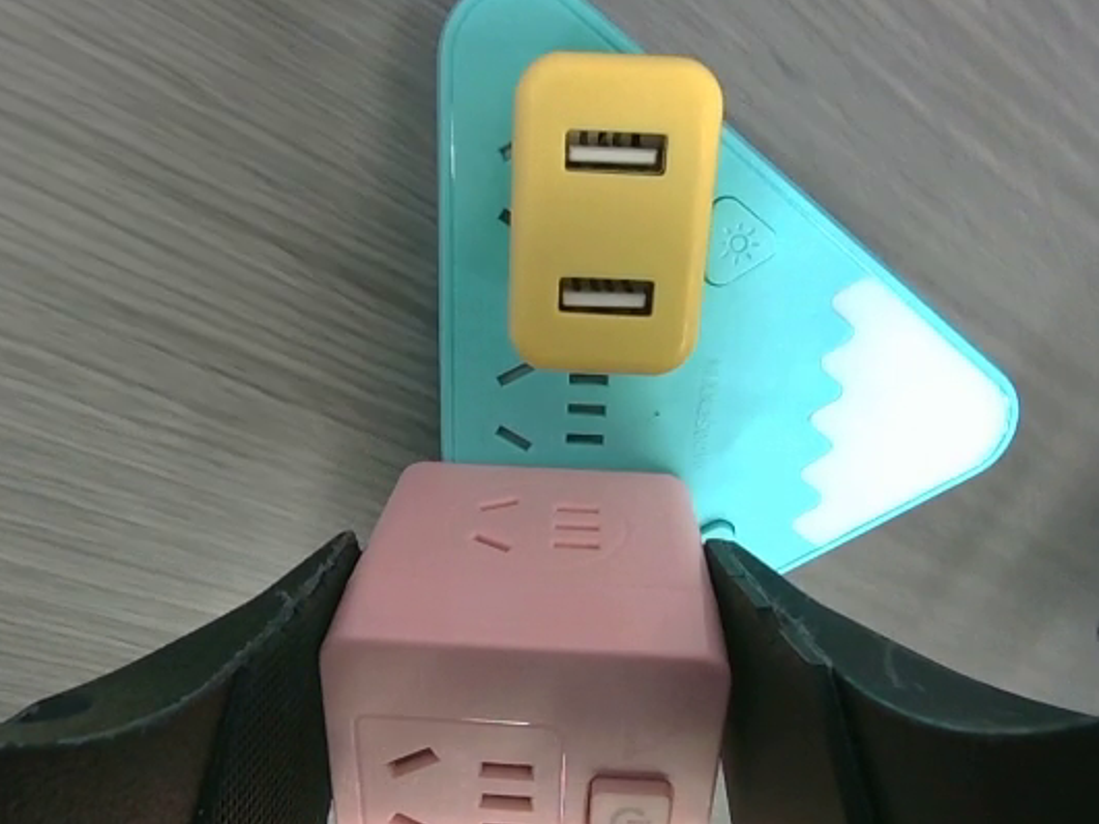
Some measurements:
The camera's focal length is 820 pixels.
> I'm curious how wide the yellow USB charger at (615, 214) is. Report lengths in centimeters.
around 3.2 centimeters
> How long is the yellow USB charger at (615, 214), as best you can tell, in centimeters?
around 5.0 centimeters
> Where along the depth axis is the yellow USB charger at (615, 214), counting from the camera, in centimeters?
around 12.9 centimeters
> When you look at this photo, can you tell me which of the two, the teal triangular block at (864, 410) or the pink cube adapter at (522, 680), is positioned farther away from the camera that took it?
the teal triangular block
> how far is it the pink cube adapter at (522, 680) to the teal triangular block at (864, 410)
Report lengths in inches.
around 3.5 inches
